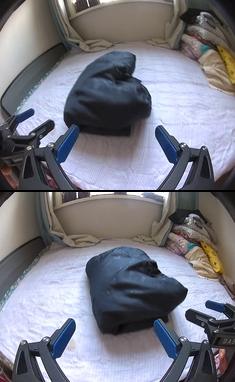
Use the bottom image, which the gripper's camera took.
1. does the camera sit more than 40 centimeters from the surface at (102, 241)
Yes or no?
Yes.
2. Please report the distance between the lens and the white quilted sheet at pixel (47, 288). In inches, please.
The camera is 14.8 inches from the white quilted sheet at pixel (47, 288).
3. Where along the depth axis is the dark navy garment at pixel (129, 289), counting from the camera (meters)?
It's roughly 0.213 meters from the lens.
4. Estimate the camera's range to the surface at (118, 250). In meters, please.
That's 0.387 meters.
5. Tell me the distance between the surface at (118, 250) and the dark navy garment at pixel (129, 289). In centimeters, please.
I get 24.2 centimeters.
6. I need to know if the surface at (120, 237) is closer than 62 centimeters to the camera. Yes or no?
No.
